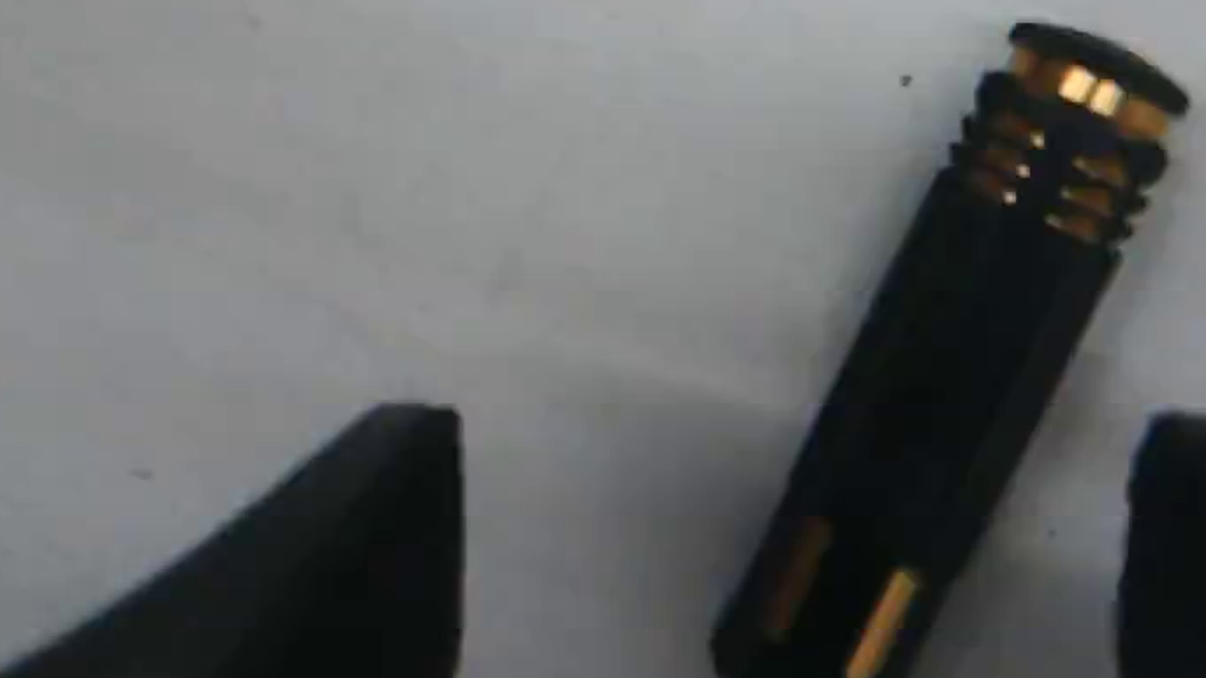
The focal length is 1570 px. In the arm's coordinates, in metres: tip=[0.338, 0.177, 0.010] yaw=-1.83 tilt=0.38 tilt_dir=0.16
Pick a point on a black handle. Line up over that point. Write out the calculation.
Black handle: at (949, 379)
Where the gripper would land: (824, 472)
Offset right in the picture: about 0.011 m
Offset up in the picture: about 0.009 m
Picture right, in the arm's axes = (cos(yaw), sin(yaw)) = (cos(-1.83), sin(-1.83)) = (-0.256, -0.967)
Picture up, in the arm's axes = (-sin(yaw), cos(yaw)) = (0.967, -0.256)
Move = offset right * picture right + offset up * picture up = 0.011 * (-0.256, -0.967) + 0.009 * (0.967, -0.256) = (0.006, -0.013) m
Goal = tip + move = (0.338, 0.177) + (0.006, -0.013) = (0.344, 0.164) m
Length of the move = sqrt(0.006^2 + (-0.013)^2) = 0.014 m
Lined up before moving (within 0.02 m)? 0.014 < 0.02, so yes
